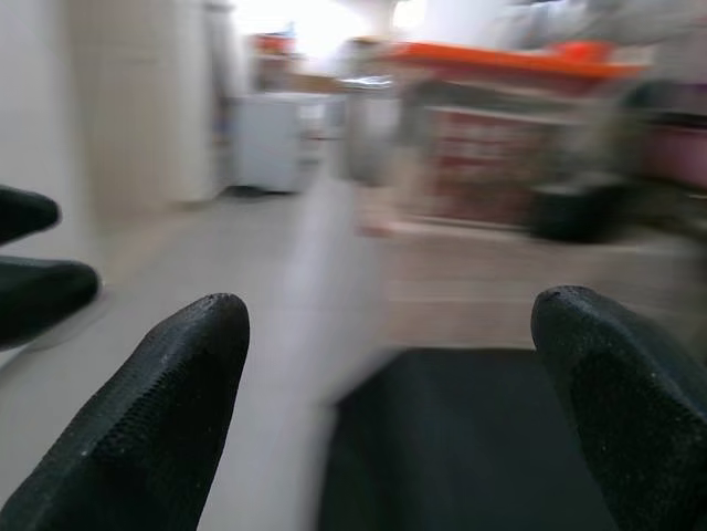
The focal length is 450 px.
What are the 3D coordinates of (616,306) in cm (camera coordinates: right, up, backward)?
(4.7, -0.8, -8.0)

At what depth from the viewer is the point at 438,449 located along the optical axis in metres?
0.27

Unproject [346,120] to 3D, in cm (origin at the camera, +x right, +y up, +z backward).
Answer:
(-1.8, 30.8, -96.8)

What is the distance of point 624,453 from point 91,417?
7.8cm

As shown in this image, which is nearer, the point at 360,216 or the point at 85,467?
the point at 85,467

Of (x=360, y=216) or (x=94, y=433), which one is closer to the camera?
(x=94, y=433)

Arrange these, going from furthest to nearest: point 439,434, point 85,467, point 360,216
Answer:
point 360,216 → point 439,434 → point 85,467

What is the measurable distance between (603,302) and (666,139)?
2.967 feet

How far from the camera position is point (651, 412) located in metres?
0.06

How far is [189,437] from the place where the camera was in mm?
70

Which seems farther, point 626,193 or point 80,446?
point 626,193

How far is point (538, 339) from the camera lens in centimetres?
9.7

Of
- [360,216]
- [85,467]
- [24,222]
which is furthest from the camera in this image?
[360,216]

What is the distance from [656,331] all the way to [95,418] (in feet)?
0.28

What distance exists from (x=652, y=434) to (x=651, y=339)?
14 mm

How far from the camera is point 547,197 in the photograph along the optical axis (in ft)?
2.36

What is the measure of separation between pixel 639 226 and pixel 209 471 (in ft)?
2.99

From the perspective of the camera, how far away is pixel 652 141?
77.9cm

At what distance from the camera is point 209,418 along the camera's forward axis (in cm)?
7.7

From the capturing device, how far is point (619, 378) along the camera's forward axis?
6.9 centimetres

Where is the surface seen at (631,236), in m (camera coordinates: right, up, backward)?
(0.497, 0.048, -0.805)

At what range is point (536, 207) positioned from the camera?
0.72m

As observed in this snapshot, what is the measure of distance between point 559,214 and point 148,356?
29.96 inches
